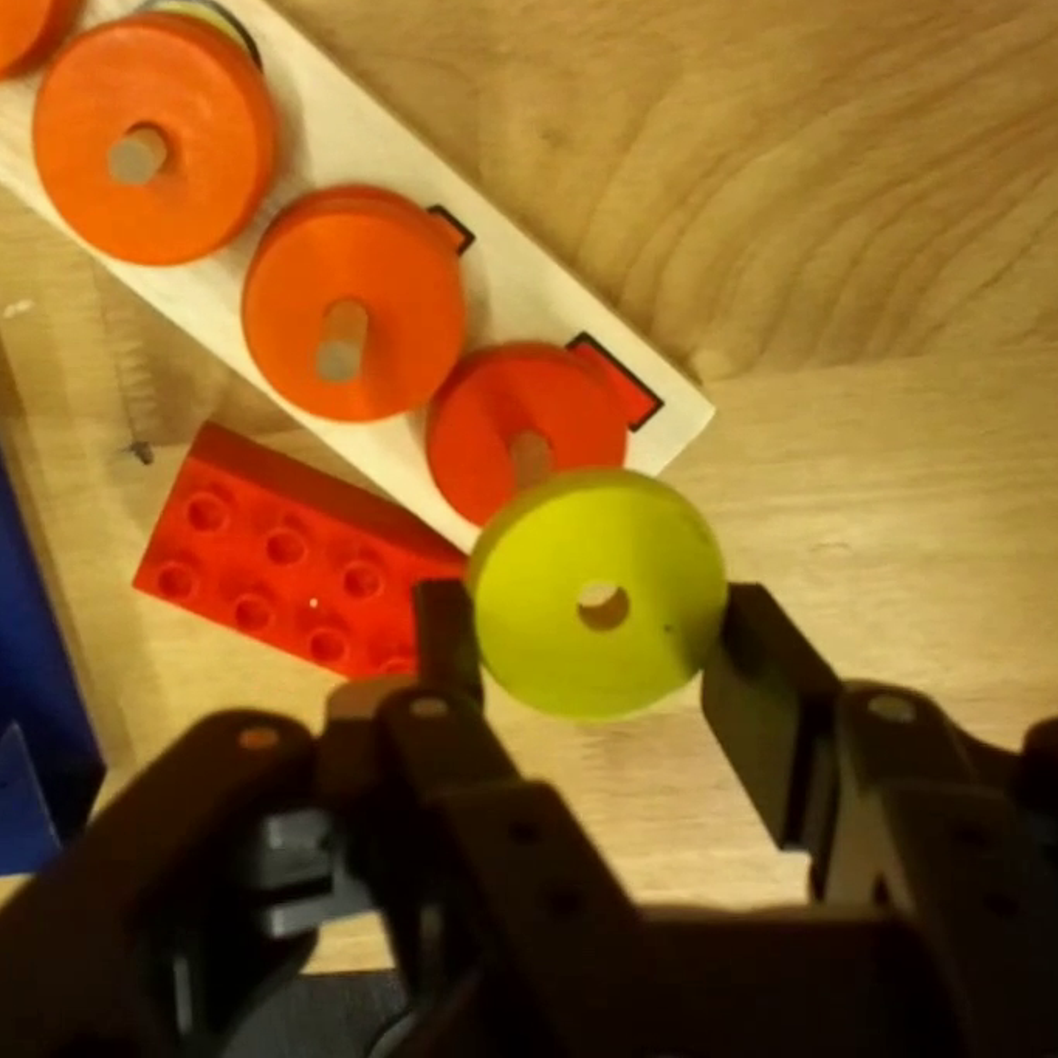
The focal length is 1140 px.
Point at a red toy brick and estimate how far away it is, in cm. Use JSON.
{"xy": [278, 546], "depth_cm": 22.2}
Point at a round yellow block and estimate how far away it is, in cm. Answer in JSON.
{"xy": [569, 663], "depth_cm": 15.8}
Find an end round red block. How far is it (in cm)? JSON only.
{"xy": [499, 423], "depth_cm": 20.5}
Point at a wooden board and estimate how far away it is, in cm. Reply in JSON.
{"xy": [322, 99], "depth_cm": 19.3}
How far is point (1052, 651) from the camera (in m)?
0.24
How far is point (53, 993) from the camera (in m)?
0.08
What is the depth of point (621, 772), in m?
0.27
